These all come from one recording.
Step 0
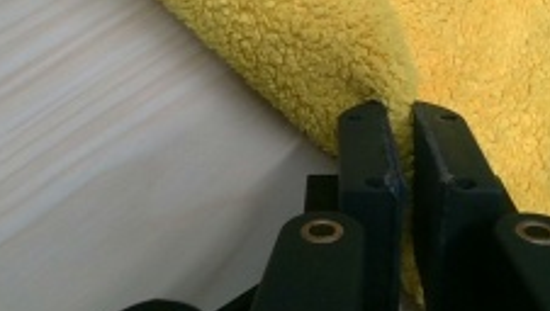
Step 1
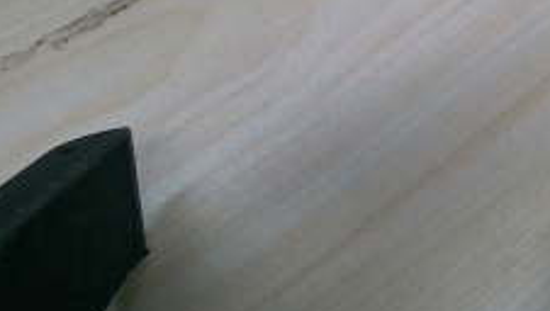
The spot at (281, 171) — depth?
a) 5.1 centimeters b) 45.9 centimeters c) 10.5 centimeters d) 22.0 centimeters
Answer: c)
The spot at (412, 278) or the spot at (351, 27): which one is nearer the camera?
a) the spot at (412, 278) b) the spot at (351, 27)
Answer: a)
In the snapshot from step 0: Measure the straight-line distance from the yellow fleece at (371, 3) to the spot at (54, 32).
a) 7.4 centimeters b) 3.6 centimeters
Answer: a)
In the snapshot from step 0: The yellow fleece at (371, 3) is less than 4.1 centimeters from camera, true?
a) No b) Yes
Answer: a)
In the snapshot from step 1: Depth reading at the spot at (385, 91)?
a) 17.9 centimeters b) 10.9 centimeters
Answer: b)
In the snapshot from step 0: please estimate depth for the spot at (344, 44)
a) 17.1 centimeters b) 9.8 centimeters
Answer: b)
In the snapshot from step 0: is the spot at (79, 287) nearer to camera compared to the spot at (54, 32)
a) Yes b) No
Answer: a)
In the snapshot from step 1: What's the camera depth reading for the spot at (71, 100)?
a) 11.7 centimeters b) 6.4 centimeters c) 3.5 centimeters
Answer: a)
